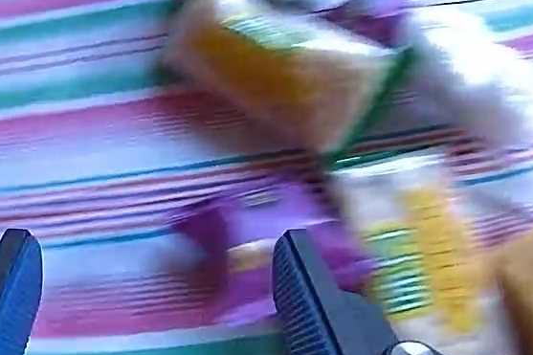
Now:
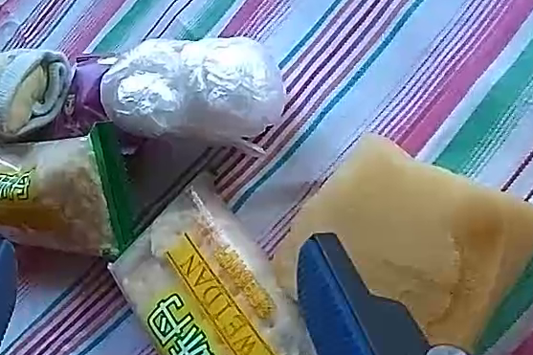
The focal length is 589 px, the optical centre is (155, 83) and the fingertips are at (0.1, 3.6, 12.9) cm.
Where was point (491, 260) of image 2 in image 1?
out of view
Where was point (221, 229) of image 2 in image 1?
[459, 200]
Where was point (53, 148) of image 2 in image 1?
[332, 33]
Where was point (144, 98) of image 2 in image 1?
[454, 57]
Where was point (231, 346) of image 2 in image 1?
[441, 299]
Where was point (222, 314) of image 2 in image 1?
[442, 269]
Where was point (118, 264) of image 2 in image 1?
[343, 173]
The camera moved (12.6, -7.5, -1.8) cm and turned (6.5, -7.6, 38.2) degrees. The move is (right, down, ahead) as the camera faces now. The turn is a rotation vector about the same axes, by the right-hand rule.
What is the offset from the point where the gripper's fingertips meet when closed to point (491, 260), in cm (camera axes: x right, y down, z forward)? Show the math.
Same point in image 1: out of view, so can't triangulate
Depth: about 12.0 cm
Right of the camera: about 8.1 cm
Down from the camera: about 4.2 cm
From the fingertips = (right, down, depth) - fingertips = (8.1, 4.2, 12.0) - (0.1, 3.6, 12.9) = (8.0, 0.6, -0.9) cm
Between the fingers? no
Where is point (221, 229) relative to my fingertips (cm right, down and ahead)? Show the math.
Same point in image 1: (459, 200)
Lens distortion: too large to triangulate
Depth: about 19.8 cm
Right of the camera = (x - centre x) * depth / focal length = (221 - 155) * 19.8 / 589 = 2.2 cm
Down from the camera = (y - centre y) * depth / focal length = (229 - 83) * 19.8 / 589 = 4.9 cm
From the fingertips = (right, down, depth) - fingertips = (2.2, 4.9, 19.8) - (0.1, 3.6, 12.9) = (2.1, 1.3, 6.9) cm
Between the fingers? no
